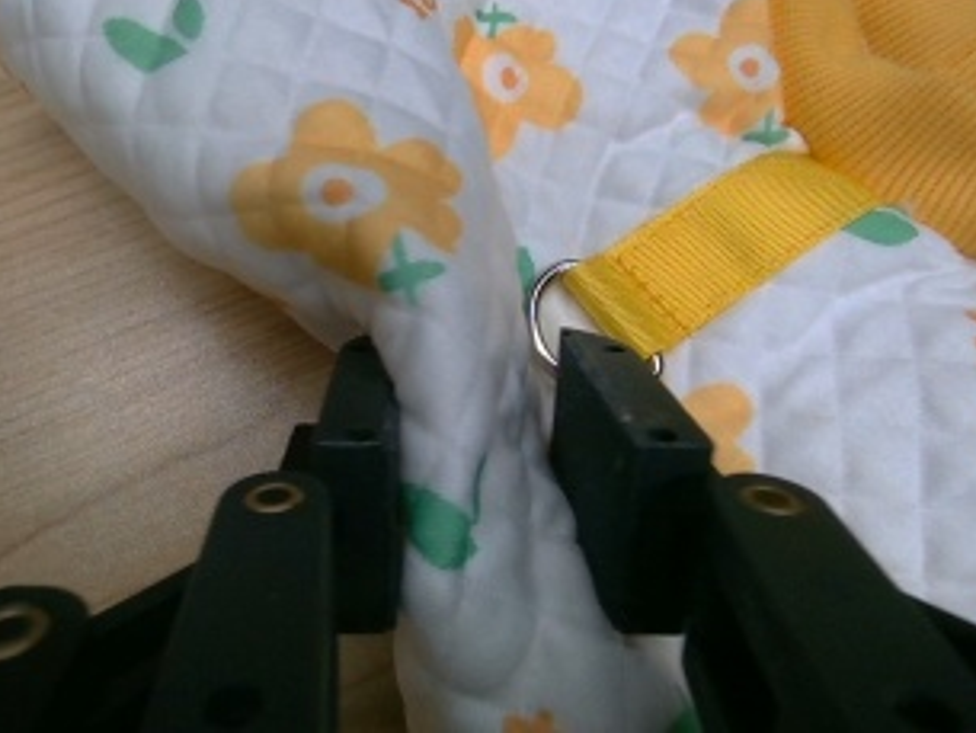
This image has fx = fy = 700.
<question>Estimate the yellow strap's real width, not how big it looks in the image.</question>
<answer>1.9 centimetres</answer>
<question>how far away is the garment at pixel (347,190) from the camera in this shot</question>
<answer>8.1 centimetres</answer>
